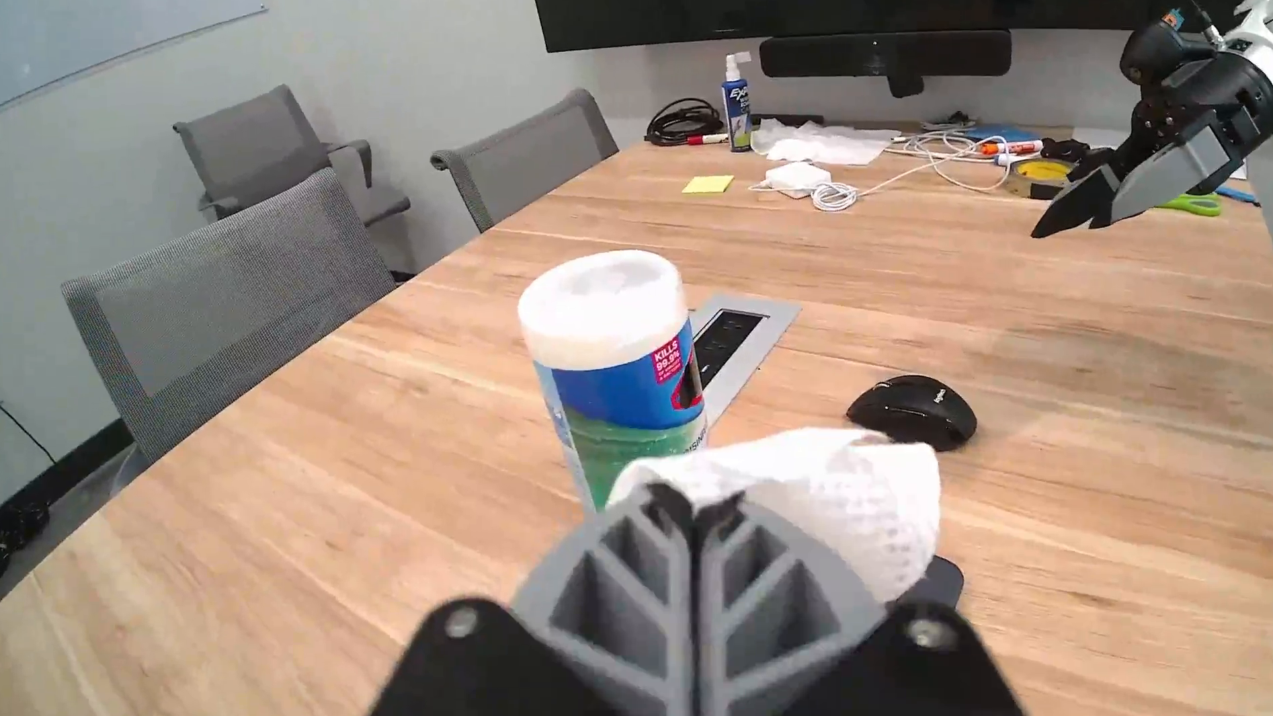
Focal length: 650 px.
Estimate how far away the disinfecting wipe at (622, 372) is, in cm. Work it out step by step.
Real span ≈ 9.8 cm
Edges: (544, 399), (691, 349)
Span in the image = √((691 - 544)² + (399 - 349)²) = 155 px
Distance from the camera = focal length · real span / span in the image = 650 · 9.8 / 155 = 41.1 cm
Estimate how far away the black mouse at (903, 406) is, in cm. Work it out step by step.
Real span ≈ 9.9 cm
Edges: (857, 397), (976, 422)
Span in the image = √((976 - 857)² + (422 - 397)²) = 122 px
Distance from the camera = focal length · real span / span in the image = 650 · 9.9 / 122 = 52.7 cm
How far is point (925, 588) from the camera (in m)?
0.414
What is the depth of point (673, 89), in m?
1.585
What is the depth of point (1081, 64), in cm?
111.8
